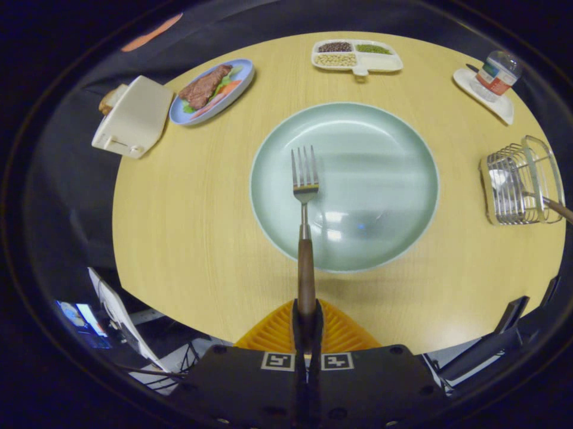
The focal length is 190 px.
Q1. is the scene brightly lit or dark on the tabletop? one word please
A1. bright

Q2. Could you estimate how far the point at (313, 158) is from the camera? Roughly is fine.
A2. 0.21 m.

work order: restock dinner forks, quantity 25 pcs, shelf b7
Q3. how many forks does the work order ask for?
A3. 25 pcs

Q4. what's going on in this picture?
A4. a gripper is holding a fork over a big pale green plate on a light wood table, with some food, a bottle and a wire basket around the edges.

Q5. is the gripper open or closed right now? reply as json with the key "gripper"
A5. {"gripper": "closed"}

